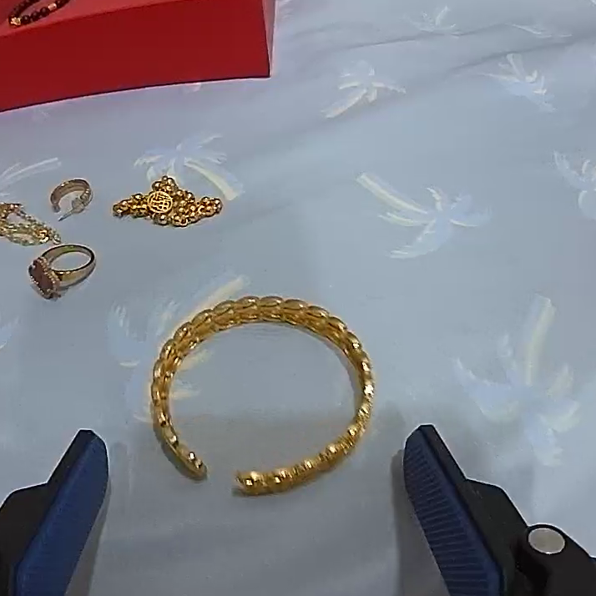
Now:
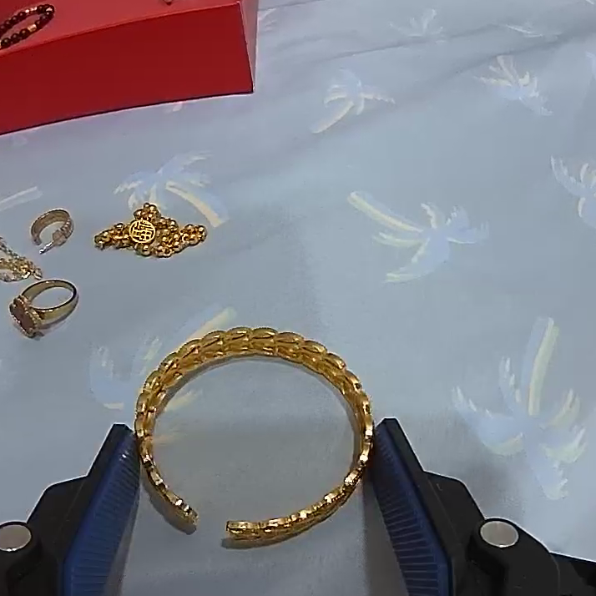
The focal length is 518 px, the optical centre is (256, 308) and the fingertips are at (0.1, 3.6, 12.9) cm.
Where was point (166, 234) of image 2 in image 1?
[182, 205]
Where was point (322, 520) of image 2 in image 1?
[326, 471]
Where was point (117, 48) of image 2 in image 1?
[140, 28]
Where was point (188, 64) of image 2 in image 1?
[206, 47]
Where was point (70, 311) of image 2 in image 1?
[88, 274]
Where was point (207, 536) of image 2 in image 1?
[216, 485]
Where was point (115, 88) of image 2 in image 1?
[134, 68]
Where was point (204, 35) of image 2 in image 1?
[223, 20]
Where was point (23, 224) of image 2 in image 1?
[43, 191]
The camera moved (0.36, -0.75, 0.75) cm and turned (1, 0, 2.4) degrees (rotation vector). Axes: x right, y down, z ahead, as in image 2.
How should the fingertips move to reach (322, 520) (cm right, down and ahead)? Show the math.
Same point in image 1: (326, 471)
Lens distortion: too large to triangulate
Depth: about 11.5 cm
Right of the camera: about 1.6 cm
Down from the camera: about 5.0 cm
From the fingertips = (right, down, depth) - fingertips = (1.6, 5.0, 11.5) - (0.1, 3.6, 12.9) = (1.5, 1.4, -1.4) cm
Would the fingertips close on that exact spot? yes
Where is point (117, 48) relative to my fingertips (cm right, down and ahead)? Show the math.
Same point in image 1: (140, 28)
Lens distortion: large, but it has little effect on this depth
With the camera's turn undone = (140, 28) rotated by (-1, 0, -2.4) degrees = (130, 45)
Disparity in x = 130 - 117 = 13 px
Pixels from centre = 130 - 256 = -126 px
Depth = (focal length * move right - pixels from centre * move ahead) / disparity = (518 * 0.36 - (-126) * 0.75) / 13 = (186.48 - (-94.5)) / 13 = 280.98 / 13 = 21.6 cm
Right of the camera: about -6.6 cm
Down from the camera: about -12.3 cm
From the fingertips = (right, down, depth) - fingertips = (-6.6, -12.3, 21.6) - (0.1, 3.6, 12.9) = (-6.7, -15.9, 8.7) cm
Would the fingertips close on that exact spot? no
